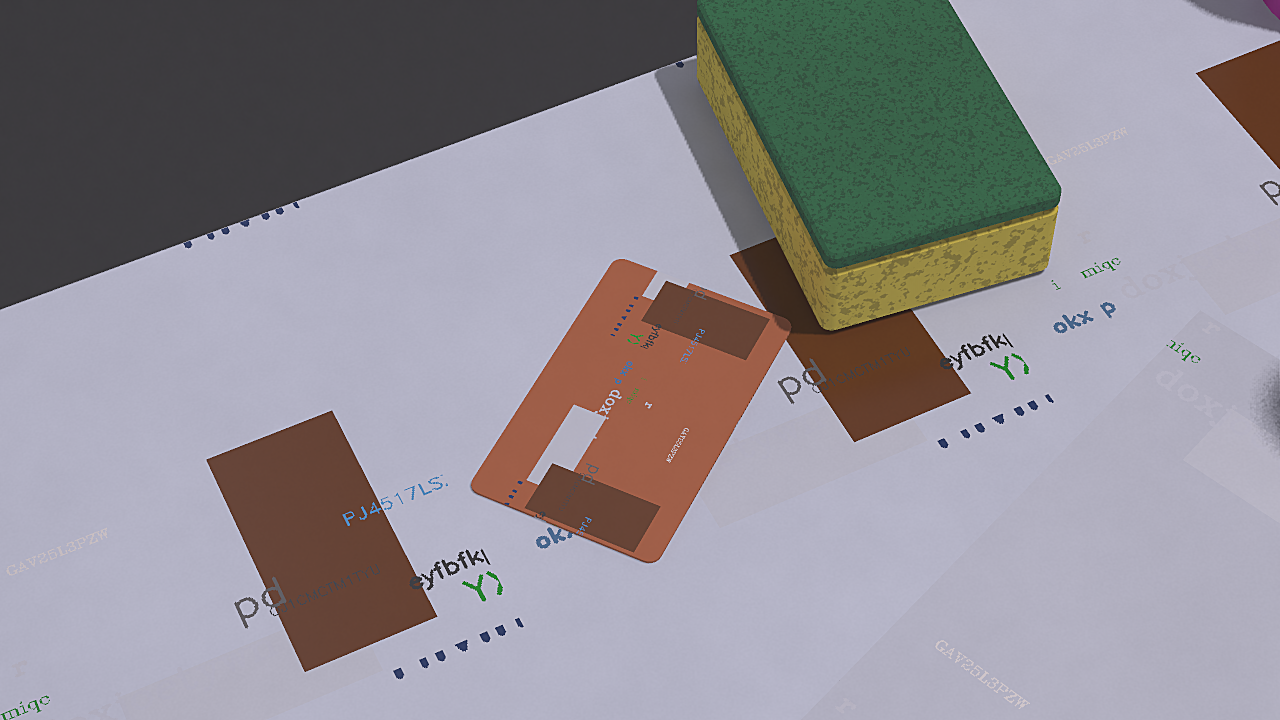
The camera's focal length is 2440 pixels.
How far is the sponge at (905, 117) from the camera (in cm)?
67.0
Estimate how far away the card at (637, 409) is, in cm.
67.9
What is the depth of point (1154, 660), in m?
0.593
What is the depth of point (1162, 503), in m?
0.621
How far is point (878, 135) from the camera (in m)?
0.655
